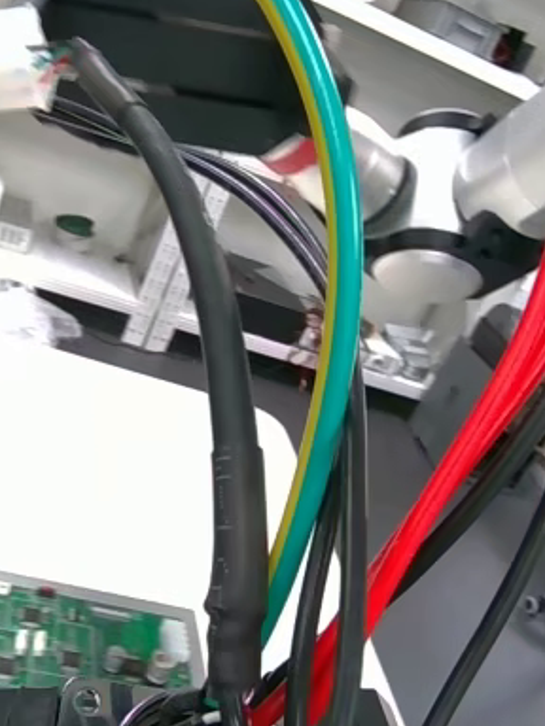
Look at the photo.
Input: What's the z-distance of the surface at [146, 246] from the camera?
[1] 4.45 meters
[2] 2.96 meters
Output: [2] 2.96 meters
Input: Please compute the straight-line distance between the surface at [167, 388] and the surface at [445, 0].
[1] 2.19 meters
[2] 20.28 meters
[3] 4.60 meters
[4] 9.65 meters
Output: [1] 2.19 meters
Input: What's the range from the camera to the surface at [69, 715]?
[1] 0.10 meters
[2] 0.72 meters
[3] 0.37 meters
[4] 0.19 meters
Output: [1] 0.10 meters
